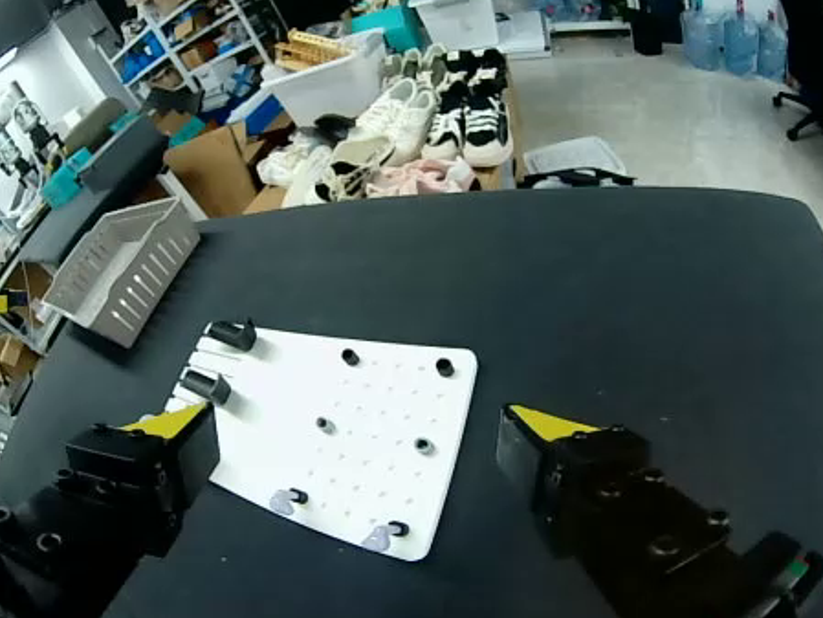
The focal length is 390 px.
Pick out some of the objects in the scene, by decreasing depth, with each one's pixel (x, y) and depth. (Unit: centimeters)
- cardboard box: [202, 52]; 330.4 cm
- cardboard box: [211, 165]; 159.9 cm
- white plastic bin: [347, 85]; 113.8 cm
- cardboard box: [270, 198]; 109.1 cm
- white sneaker: [380, 116]; 95.5 cm
- white sneaker: [409, 129]; 92.0 cm
- black sneaker: [446, 134]; 84.7 cm
- white sneaker: [347, 175]; 84.2 cm
- black sneaker: [488, 142]; 77.8 cm
- gray plastic basket: [114, 277]; 44.8 cm
- white pegboard: [354, 442]; 26.4 cm

